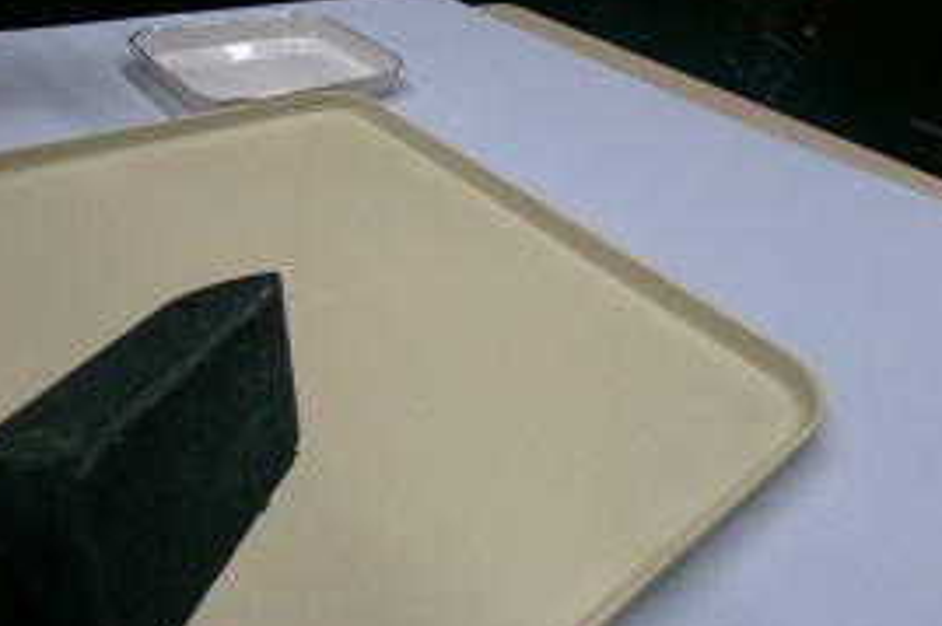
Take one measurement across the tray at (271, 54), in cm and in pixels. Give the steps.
Physical span ≈ 16.1 cm
Edge pixels: (147, 68), (384, 49)
Span in pixels = sqrt((384 - 147)^2 + (68 - 49)^2) = 238 px
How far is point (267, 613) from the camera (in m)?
0.210
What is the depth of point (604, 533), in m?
0.246
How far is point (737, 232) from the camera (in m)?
0.433
